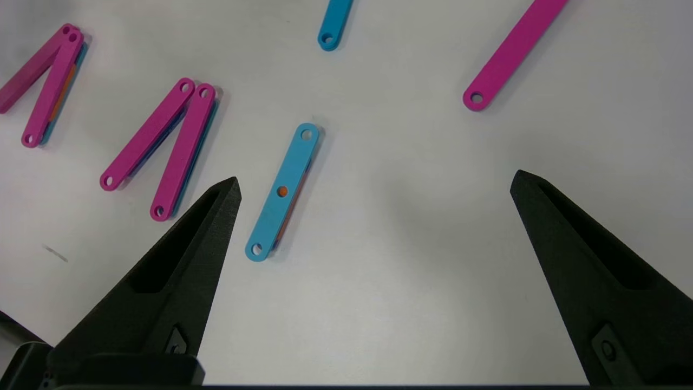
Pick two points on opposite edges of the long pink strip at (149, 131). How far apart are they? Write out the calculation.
Real span ≈ 12.9 cm
Edge pixels: (103, 189), (192, 80)
Span in the image = √((192 - 103)² + (189 - 80)²) = 141 px
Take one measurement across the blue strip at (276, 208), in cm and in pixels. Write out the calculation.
Real span ≈ 11.8 cm
Edge pixels: (254, 260), (313, 124)
Span in the image = √((313 - 254)² + (260 - 124)²) = 148 px
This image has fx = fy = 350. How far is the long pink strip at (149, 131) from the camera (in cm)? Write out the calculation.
Depth = focal length × real span / span in the image = 350 × 12.9 / 141 = 32.0 cm
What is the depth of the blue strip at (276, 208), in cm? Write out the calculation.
Depth = focal length × real span / span in the image = 350 × 11.8 / 148 = 27.9 cm
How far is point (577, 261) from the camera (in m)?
0.090
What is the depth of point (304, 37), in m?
0.313
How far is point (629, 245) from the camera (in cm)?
23.6
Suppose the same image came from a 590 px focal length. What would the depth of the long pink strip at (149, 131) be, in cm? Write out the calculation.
Depth = focal length × real span / span in the image = 590 × 12.9 / 141 = 54.0 cm
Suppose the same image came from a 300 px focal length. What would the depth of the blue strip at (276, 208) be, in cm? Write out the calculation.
Depth = focal length × real span / span in the image = 300 × 11.8 / 148 = 23.9 cm
